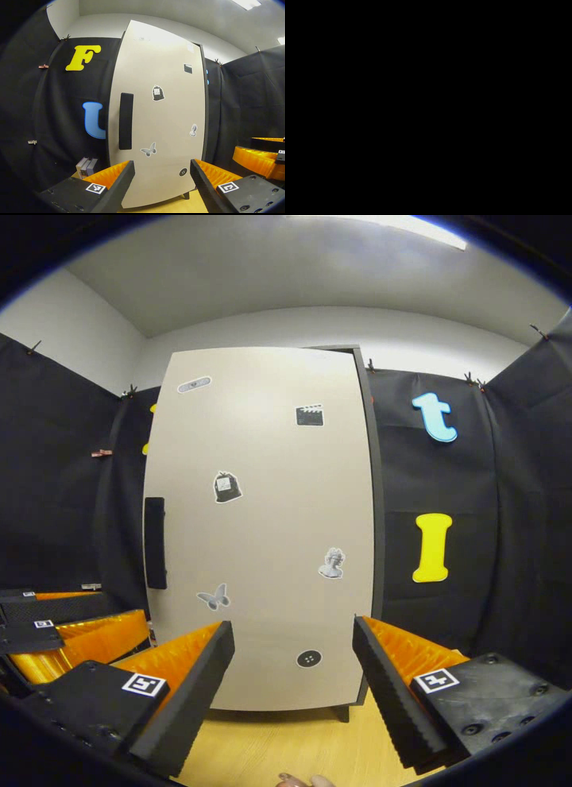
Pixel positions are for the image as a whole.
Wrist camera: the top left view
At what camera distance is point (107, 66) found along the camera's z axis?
0.880 m

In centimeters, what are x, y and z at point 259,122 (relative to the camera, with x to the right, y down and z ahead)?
(100.3, 16.0, 60.3)

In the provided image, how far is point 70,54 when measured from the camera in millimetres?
821

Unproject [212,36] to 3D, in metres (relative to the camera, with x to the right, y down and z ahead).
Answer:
(1.123, -1.385, 1.364)

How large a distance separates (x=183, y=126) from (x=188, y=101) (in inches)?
4.32

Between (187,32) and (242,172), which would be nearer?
(242,172)

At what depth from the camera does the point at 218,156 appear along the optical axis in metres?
0.948

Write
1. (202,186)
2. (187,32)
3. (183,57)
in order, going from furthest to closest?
(187,32), (183,57), (202,186)

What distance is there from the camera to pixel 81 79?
0.820 meters

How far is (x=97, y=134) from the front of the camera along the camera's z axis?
2.587 ft

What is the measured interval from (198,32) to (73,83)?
187.7 cm

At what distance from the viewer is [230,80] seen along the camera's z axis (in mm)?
961

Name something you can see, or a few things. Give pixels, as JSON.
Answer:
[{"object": "cabinet door", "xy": [162, 120]}]

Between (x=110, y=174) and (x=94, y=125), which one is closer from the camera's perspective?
(x=110, y=174)

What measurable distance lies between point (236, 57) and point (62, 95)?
8.369 ft

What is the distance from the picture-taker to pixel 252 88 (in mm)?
695

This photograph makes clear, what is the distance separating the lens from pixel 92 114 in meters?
0.803

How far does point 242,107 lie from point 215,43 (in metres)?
1.340
